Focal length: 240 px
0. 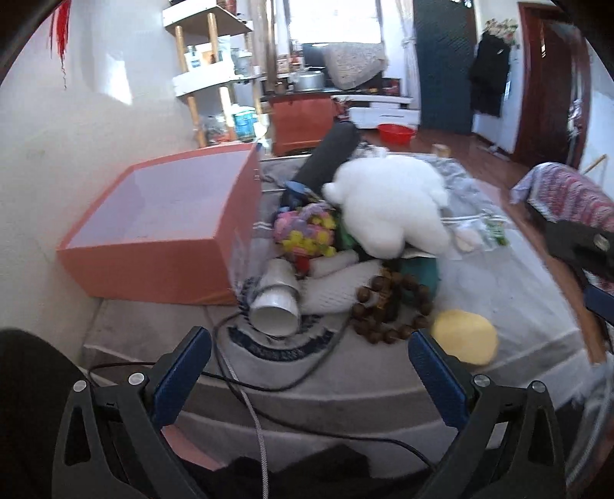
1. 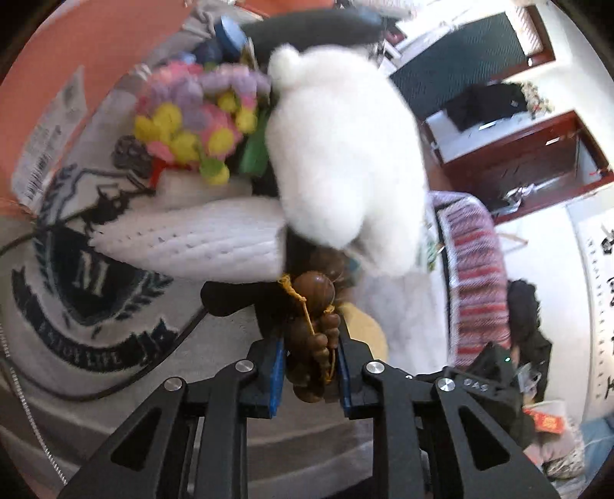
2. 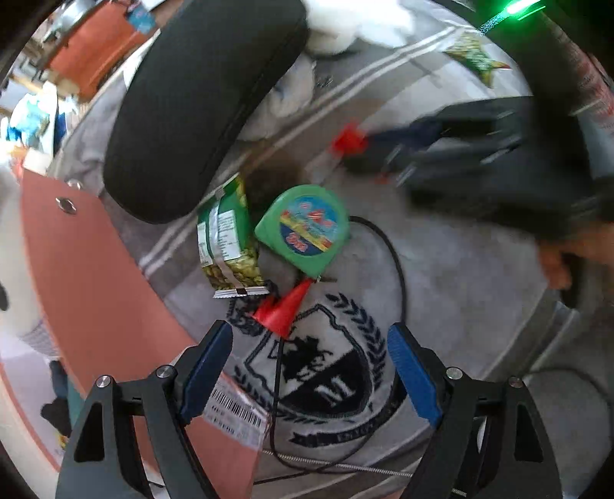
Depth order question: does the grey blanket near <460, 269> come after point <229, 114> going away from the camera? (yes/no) yes
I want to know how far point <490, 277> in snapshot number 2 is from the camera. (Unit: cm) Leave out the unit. 16.9
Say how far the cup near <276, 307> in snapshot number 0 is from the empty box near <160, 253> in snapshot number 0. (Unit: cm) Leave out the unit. 13.2
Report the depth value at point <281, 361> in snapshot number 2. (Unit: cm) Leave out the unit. 18.4
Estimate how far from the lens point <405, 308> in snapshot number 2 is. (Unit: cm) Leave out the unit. 17.6
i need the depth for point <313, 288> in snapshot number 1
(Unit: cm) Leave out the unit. 10.9
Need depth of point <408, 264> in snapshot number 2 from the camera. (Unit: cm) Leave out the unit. 17.6
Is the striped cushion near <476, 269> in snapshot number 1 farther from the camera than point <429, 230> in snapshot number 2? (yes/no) yes
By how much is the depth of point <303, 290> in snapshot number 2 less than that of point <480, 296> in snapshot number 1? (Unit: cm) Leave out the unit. 80.2
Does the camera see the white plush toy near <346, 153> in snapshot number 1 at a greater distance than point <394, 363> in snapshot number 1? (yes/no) no
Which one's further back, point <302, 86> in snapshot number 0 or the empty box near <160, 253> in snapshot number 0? point <302, 86> in snapshot number 0
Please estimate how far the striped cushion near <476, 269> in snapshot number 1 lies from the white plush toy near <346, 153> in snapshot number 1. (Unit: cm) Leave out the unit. 125.6
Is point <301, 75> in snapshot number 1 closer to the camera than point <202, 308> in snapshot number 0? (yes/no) yes
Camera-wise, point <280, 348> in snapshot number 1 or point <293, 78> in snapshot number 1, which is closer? point <280, 348> in snapshot number 1
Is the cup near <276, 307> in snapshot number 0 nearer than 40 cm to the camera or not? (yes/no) yes
